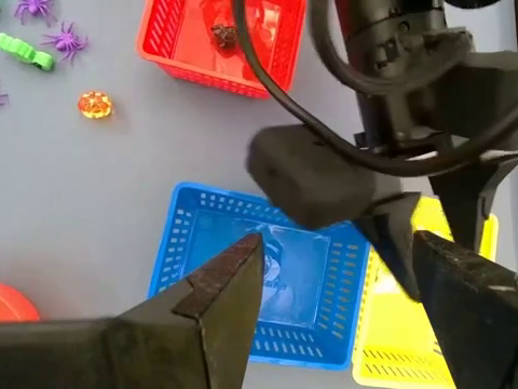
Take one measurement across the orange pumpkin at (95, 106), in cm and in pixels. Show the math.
Physical size ≈ 2.2 cm
Opposite edges: (95, 91), (95, 118)
Size in pixels = 118 − 91 = 27 px
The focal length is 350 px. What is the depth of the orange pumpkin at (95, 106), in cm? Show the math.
Depth = focal length × physical size / size in pixels = 350 × 2.2 / 27 = 28.5 cm
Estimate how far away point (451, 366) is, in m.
0.09
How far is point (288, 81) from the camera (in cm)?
27.0
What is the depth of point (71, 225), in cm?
27.2
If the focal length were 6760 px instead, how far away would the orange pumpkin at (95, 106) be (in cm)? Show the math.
Depth = focal length × physical size / size in pixels = 6760 × 2.2 / 27 = 550.8 cm
